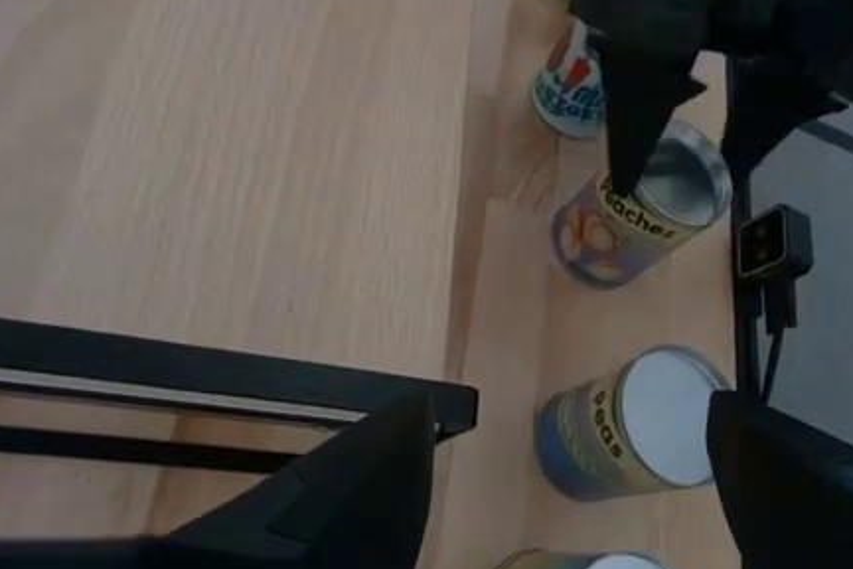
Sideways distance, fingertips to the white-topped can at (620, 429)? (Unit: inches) right 1.4
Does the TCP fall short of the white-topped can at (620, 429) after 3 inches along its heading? yep
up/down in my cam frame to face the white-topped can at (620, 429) down
